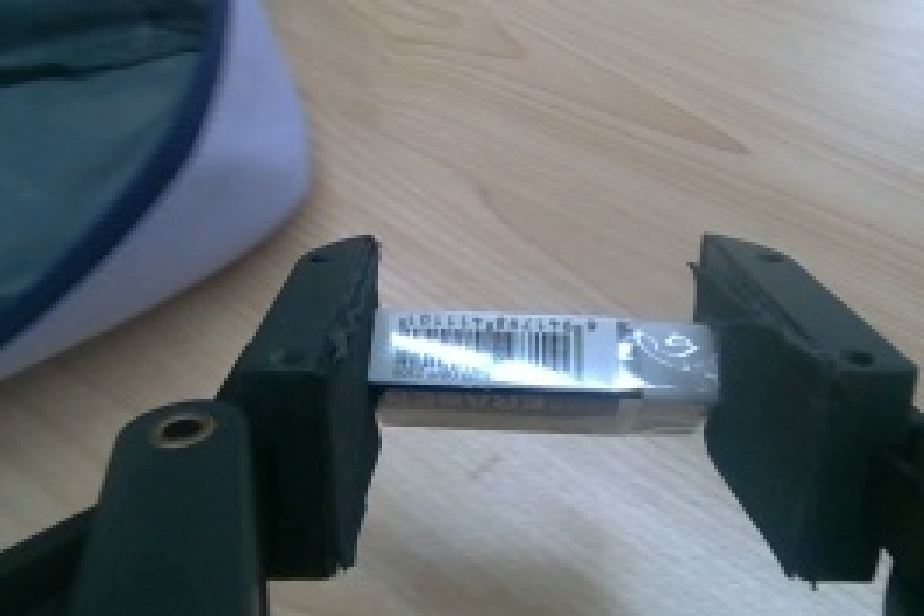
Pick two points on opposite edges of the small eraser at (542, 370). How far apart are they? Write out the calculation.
Physical size ≈ 1.3 cm
Endpoints: (540, 432), (544, 317)
Size in the image = √((544 − 540)² + (432 − 317)²) = 115 px
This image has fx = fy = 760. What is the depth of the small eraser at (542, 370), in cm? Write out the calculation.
Distance from the camera = focal length × physical size ÷ size in the image = 760 × 1.3 ÷ 115 = 8.6 cm
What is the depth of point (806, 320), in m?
0.08
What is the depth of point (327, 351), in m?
0.07
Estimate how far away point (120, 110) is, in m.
0.22
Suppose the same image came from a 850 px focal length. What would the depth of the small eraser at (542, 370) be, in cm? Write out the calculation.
Distance from the camera = focal length × physical size ÷ size in the image = 850 × 1.3 ÷ 115 = 9.6 cm
